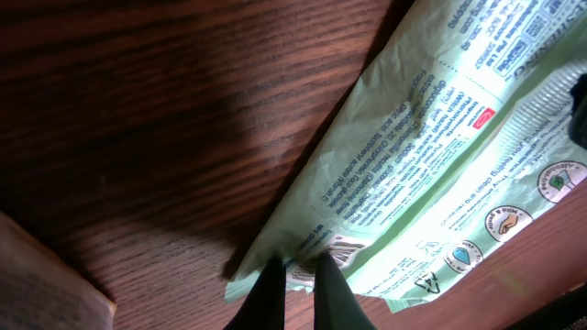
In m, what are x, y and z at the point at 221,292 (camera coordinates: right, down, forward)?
(-0.025, 0.043, 0.100)

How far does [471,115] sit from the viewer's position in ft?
0.256

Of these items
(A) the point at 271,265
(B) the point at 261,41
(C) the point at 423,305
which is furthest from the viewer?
(C) the point at 423,305

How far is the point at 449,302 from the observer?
182mm

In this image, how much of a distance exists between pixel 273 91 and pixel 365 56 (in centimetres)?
2.5

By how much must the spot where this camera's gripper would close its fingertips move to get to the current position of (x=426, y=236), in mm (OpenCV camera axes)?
(47, -9, 9)

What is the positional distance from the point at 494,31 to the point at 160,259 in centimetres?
10.2

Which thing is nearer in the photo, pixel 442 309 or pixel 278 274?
pixel 278 274

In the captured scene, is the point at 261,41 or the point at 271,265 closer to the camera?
the point at 261,41

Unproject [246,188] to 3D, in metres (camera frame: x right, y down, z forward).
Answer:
(-0.013, 0.006, 0.081)

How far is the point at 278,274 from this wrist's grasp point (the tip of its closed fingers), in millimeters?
16

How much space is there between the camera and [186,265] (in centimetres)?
8.8

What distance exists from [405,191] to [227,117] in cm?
5.5

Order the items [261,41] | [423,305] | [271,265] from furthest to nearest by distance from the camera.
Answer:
[423,305], [271,265], [261,41]

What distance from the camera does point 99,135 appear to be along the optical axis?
60 mm

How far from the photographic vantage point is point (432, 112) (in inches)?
2.96

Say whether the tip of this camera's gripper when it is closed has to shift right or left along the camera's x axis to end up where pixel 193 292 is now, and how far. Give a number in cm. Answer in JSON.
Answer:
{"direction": "left", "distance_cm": 3.1}

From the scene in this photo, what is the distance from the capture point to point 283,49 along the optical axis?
6.5cm

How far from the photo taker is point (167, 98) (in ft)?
0.203

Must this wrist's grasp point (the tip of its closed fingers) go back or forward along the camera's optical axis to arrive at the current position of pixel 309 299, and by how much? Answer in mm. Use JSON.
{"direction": "back", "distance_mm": 29}

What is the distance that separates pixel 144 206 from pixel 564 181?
5.36 inches

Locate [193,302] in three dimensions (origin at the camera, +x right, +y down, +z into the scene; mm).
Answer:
(-33, 45, 97)

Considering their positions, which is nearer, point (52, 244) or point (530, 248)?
point (52, 244)

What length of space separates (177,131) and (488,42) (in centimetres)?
7.4

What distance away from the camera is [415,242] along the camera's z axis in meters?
0.104

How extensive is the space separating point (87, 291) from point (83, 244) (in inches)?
0.55

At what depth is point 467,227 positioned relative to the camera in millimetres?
108
